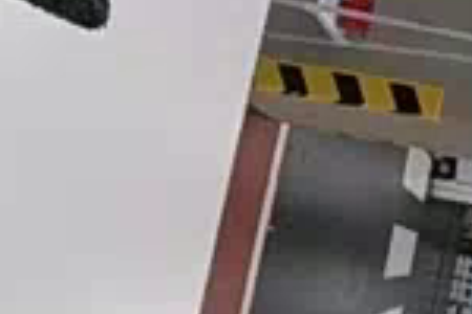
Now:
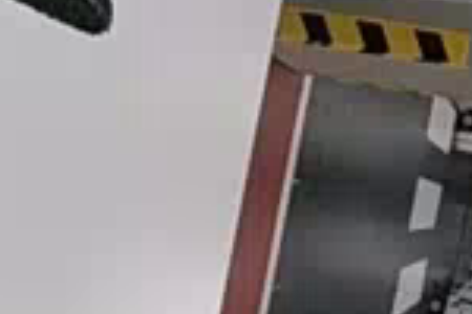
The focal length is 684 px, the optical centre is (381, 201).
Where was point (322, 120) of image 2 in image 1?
[297, 168]
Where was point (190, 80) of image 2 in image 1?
[166, 144]
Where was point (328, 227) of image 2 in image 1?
[303, 274]
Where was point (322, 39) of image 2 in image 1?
[299, 89]
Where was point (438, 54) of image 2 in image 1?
[412, 106]
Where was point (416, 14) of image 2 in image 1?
[391, 67]
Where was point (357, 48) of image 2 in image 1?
[332, 99]
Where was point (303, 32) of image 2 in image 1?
[280, 83]
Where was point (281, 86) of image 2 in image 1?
[257, 132]
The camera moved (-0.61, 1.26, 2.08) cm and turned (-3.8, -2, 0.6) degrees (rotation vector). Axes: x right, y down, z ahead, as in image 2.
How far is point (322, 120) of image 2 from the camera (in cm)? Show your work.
In image 1: (297, 168)
Lens distortion: small
Without the rotation = (297, 168) rotated by (3.8, 2, -0.6) degrees = (320, 123)
Parallax in y = 123 - 120 = 3 px, too small to triangulate
Depth by eye: about 369.4 cm
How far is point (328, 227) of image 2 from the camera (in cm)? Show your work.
In image 1: (303, 274)
Lens distortion: small
Without the rotation = (303, 274) rotated by (3.8, 2, -0.6) degrees = (328, 229)
Parallax in y = 229 - 227 = 2 px, too small to triangulate
Depth by eye: about 421.8 cm
